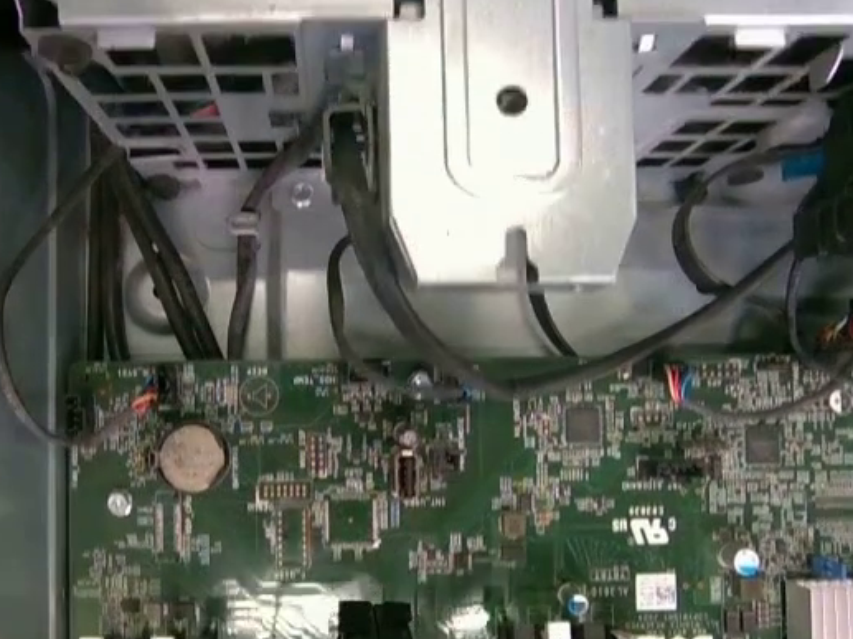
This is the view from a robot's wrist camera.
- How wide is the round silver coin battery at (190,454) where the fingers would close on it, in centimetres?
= 2.1
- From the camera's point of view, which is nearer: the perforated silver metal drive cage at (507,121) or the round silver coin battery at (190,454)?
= perforated silver metal drive cage
